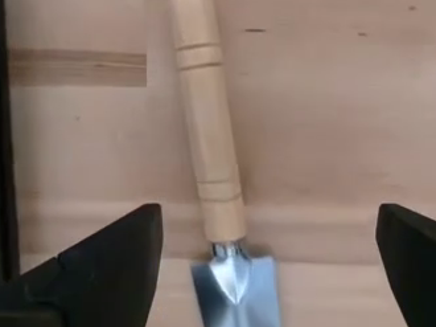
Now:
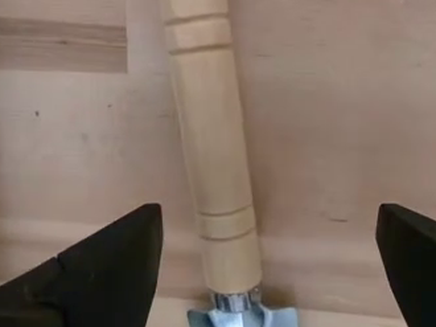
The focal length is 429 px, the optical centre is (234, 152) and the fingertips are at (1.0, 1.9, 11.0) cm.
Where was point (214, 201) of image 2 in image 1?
[211, 173]
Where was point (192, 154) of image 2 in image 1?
[195, 140]
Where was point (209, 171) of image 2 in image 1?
[207, 151]
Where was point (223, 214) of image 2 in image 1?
[218, 182]
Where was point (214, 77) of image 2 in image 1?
[211, 85]
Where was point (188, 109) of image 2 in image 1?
[192, 107]
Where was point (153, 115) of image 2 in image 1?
[165, 116]
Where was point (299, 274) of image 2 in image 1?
[275, 232]
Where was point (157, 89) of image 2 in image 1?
[168, 97]
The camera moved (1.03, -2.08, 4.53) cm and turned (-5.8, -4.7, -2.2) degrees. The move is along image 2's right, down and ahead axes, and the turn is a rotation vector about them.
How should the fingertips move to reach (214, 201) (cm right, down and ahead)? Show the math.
Match in image 1: (211, 173)
Lens distortion: small
Corrected for the turn = (211, 173) rotated by (5.8, 4.7, 2.2) degrees = (246, 129)
Disparity in y = 129 - 201 = -72 px
Pixels from centre = 129 - 152 = -23 px
Depth = (focal length * move down - pixels from centre * move ahead) / disparity = (429 * (-2.08) - (-23) * 4.53) / (-72) = (-892.32 - (-104.19)) / (-72) = -788.13 / (-72) = 10.9 cm
Right of the camera = (x - centre x) * depth / focal length = (214 - 234) * 10.9 / 429 = -0.5 cm
Down from the camera = (y - centre y) * depth / focal length = (201 - 152) * 10.9 / 429 = 1.2 cm
Offset = (right, down, depth) - fingertips = (-0.5, 1.2, 10.9) - (1.0, 1.9, 11.0) = (-1.5, -0.7, -0.1) cm
Would the fingertips close on that exact spot? yes
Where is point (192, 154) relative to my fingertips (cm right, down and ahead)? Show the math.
Match in image 1: (195, 140)
Lens distortion: small
Corrected for the turn = (195, 140) rotated by (5.8, 4.7, 2.2) degrees = (231, 96)
Disparity in y = 96 - 154 = -58 px
Pixels from centre = 96 - 152 = -56 px
Depth = (focal length * move down - pixels from centre * move ahead) / disparity = (429 * (-2.08) - (-56) * 4.53) / (-58) = (-892.32 - (-253.68)) / (-58) = -638.64 / (-58) = 11.0 cm
Right of the camera = (x - centre x) * depth / focal length = (192 - 234) * 11.0 / 429 = -1.1 cm
Down from the camera = (y - centre y) * depth / focal length = (154 - 152) * 11.0 / 429 = 0.1 cm
Offset = (right, down, depth) - fingertips = (-1.1, 0.1, 11.0) - (1.0, 1.9, 11.0) = (-2.1, -1.8, 0.0) cm
Would the fingertips close on that exact spot? maybe
